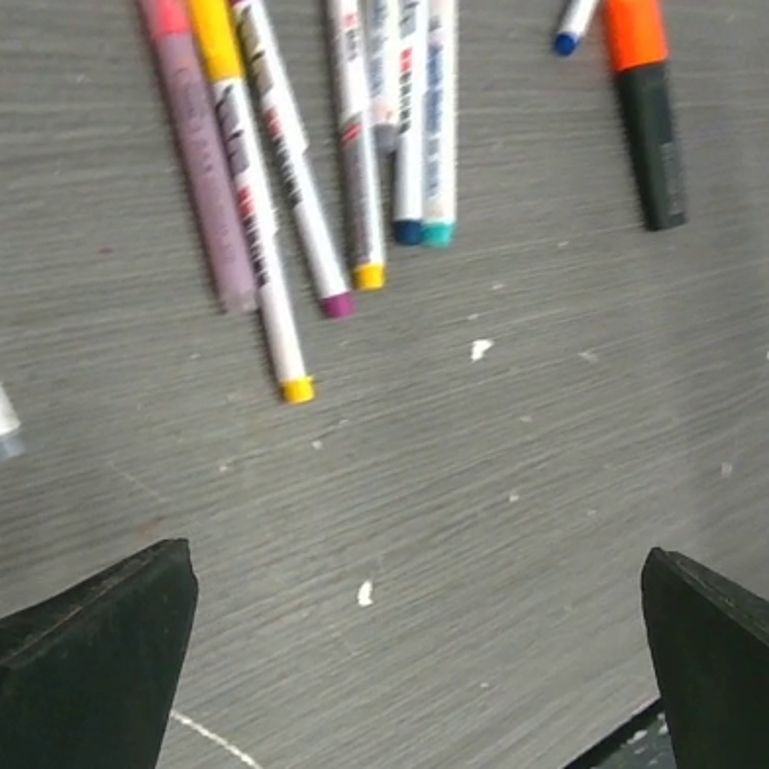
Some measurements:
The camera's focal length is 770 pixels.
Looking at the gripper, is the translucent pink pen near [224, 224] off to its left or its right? Left.
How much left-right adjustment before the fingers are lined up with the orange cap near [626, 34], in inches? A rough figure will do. Right: 4 inches.
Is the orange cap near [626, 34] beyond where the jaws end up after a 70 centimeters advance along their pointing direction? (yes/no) No.
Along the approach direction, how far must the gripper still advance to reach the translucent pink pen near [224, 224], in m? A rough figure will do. 0.12 meters.
